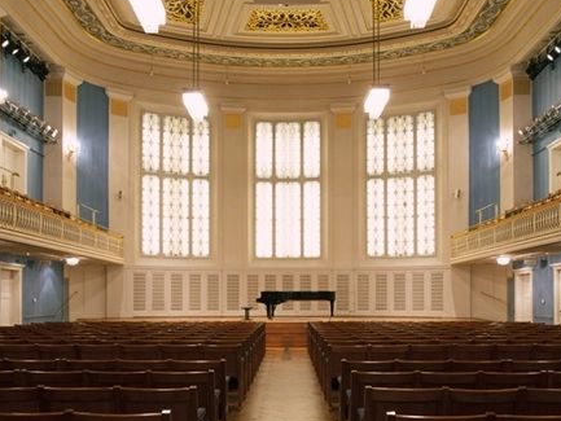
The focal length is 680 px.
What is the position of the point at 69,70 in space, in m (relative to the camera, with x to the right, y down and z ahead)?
(-7.00, -4.63, 22.73)

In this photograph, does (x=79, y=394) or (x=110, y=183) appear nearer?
(x=79, y=394)

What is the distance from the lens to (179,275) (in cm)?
2557

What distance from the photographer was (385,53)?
25.0 m

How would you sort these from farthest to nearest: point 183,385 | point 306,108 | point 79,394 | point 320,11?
point 306,108
point 320,11
point 183,385
point 79,394

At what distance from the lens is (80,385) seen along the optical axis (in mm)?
5094

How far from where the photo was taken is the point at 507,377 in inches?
198

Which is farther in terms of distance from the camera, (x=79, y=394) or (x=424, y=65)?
(x=424, y=65)

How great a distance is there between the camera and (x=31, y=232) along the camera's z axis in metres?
15.8

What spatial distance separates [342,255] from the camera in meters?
26.0

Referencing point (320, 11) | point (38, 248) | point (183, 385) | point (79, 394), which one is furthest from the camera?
point (320, 11)

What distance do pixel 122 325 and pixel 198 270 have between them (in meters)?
10.7

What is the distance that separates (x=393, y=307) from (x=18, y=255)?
13.3 meters

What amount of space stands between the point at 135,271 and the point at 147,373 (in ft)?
66.5

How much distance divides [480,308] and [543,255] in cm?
469

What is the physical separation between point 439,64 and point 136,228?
12.7 m

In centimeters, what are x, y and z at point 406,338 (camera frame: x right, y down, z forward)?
(183, 187, 987)

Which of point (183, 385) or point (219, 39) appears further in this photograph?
point (219, 39)

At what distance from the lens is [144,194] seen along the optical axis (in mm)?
25926

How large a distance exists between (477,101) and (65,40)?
46.8 ft

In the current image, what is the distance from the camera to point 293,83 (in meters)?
26.8

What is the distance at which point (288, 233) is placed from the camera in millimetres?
27015

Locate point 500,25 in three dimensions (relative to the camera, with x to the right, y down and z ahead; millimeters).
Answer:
(7090, -5960, 22062)
